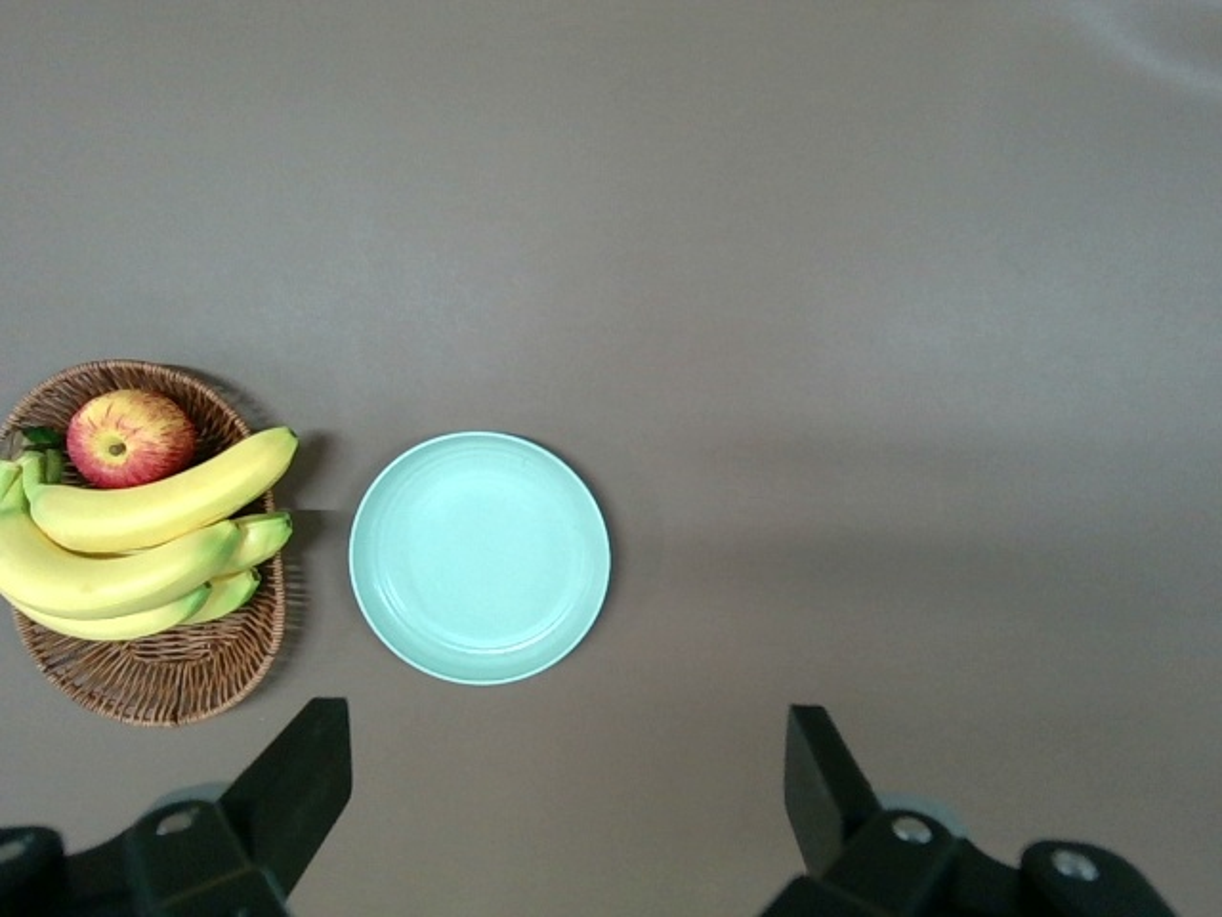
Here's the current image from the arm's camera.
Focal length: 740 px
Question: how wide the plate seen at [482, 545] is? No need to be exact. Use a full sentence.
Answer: The estimated width of the plate seen at [482, 545] is 20 centimeters.

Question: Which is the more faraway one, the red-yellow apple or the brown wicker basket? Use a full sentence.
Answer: For the red-yellow apple versus the brown wicker basket, the deeper object is the brown wicker basket.

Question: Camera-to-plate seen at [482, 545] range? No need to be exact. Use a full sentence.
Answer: The distance from the camera to the plate seen at [482, 545] comes out to 58 centimeters.

